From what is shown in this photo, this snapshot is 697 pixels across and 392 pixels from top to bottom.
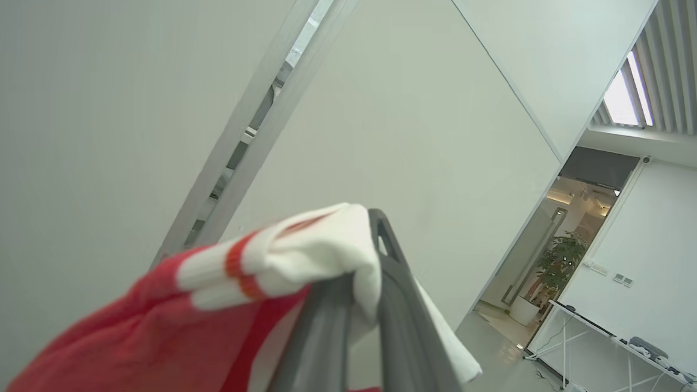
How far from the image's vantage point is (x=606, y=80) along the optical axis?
1043 millimetres

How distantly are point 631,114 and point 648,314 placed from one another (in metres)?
1.711

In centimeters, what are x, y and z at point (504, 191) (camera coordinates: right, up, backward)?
(53.3, 1.4, -99.1)

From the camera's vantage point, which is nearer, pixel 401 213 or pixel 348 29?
pixel 348 29

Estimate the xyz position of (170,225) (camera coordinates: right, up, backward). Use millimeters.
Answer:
(-326, -54, -541)

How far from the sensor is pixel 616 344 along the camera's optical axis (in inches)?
94.59

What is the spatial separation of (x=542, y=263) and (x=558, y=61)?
3727mm

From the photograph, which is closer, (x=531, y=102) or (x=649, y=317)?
(x=531, y=102)

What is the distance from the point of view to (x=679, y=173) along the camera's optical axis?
249.0cm

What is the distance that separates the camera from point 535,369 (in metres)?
2.701

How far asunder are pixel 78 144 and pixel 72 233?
15.0 cm

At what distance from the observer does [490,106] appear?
0.815m

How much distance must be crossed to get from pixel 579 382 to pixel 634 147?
2.243m

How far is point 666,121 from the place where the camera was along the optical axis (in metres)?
2.297

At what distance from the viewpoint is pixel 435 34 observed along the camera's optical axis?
0.649 metres

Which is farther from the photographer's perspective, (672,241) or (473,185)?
(672,241)

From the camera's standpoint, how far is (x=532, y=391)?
228.8cm

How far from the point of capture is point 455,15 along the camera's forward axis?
2.146 ft

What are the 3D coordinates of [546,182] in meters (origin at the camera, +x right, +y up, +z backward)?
(0.747, 0.052, -1.084)

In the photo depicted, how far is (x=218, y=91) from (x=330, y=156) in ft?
0.811

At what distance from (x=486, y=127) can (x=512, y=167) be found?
0.221 m

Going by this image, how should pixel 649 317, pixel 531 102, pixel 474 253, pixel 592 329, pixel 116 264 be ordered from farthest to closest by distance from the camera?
pixel 592 329, pixel 649 317, pixel 474 253, pixel 531 102, pixel 116 264

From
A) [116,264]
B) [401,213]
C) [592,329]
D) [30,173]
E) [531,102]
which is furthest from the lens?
[592,329]
